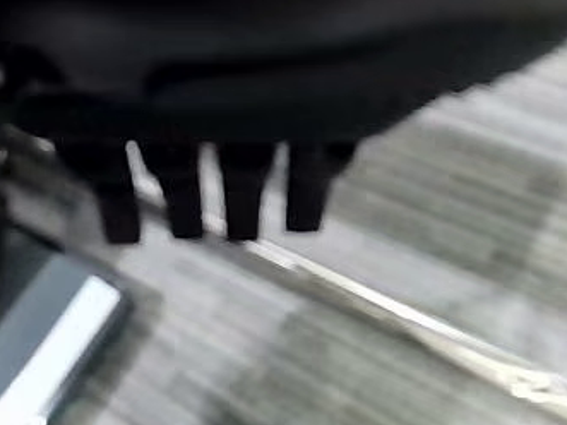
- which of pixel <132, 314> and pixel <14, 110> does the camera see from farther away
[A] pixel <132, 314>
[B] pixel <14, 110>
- A
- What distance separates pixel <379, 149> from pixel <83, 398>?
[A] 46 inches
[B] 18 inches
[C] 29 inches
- B
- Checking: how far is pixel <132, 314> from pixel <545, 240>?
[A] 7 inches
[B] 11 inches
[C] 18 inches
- C
